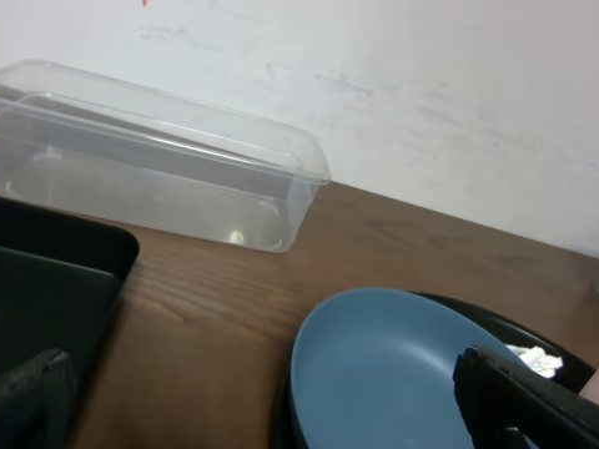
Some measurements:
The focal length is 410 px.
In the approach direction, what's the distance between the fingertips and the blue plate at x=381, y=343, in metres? Still 0.182 metres.
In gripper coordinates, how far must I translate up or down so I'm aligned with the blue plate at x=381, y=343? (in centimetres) The TCP, moving up or down in the end effector's frame to center on the blue plate at x=381, y=343, needs to go 15.9 centimetres down.
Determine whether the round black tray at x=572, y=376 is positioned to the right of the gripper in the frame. Yes.
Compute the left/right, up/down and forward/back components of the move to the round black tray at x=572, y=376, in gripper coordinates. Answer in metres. Move the gripper 0.281 metres to the right, 0.214 metres down and 0.200 metres forward.
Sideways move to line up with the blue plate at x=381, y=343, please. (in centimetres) About 9.3 centimetres to the right.
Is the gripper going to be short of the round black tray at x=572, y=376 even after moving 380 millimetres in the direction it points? No.
